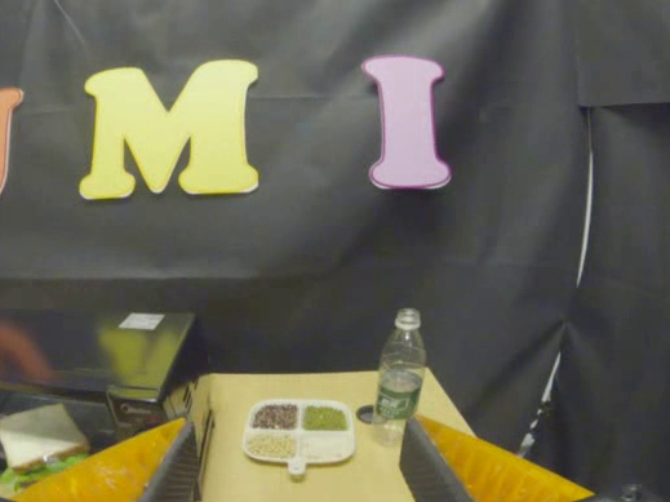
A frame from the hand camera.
From the look of it, pixel 226,329 is 769 mm from the camera.
Taking depth into account, pixel 293,156 and pixel 292,158 are 4 mm apart.
The picture puts pixel 214,302 at a depth of 758 mm.
Pixel 613,267 has a depth from the camera of 715 mm.
The 3D distance between pixel 214,302 and pixel 602,56 comes to 994 mm.
The picture puts pixel 292,158 at a depth of 737 mm.
From where the picture was taken, pixel 293,156 is about 737 mm away.
The distance between the camera and pixel 380,200 comes out to 760 mm.
